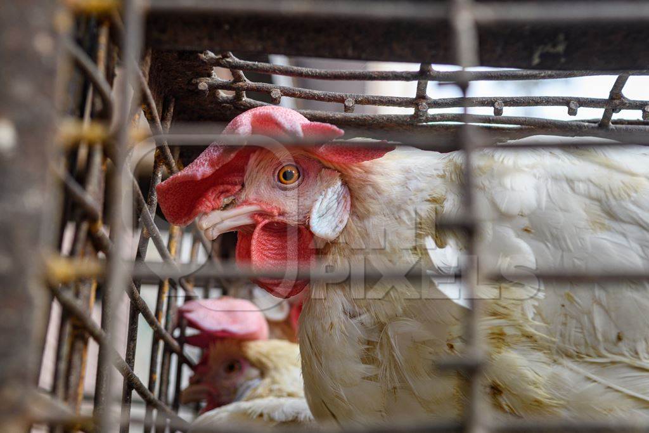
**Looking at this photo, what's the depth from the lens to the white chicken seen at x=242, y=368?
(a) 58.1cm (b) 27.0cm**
(a) 58.1cm

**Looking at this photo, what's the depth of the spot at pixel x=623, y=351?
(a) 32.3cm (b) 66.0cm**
(a) 32.3cm

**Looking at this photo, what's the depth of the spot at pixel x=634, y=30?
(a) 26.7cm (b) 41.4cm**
(a) 26.7cm

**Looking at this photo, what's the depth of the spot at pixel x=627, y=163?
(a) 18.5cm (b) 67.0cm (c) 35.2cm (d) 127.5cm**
(c) 35.2cm

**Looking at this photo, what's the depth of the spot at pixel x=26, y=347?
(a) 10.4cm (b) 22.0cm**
(b) 22.0cm

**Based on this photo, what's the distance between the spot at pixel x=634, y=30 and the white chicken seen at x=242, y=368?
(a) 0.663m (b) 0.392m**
(b) 0.392m

